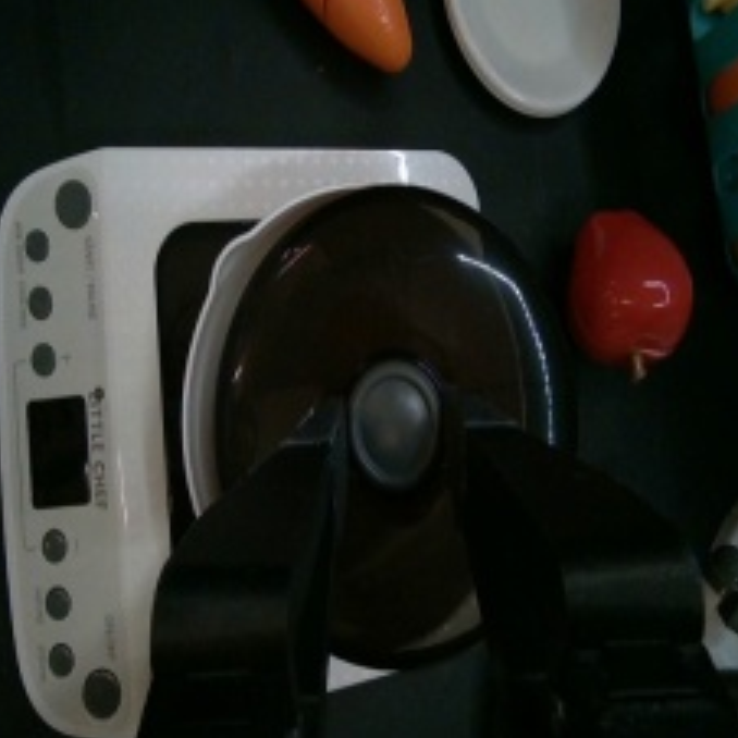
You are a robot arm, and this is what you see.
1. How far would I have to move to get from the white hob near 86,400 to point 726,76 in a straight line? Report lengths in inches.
11.5
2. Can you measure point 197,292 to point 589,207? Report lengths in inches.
7.1
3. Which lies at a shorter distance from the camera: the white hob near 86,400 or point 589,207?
white hob near 86,400
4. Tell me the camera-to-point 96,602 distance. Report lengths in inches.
6.5
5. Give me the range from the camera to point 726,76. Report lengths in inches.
9.3
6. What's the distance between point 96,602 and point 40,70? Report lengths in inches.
5.3
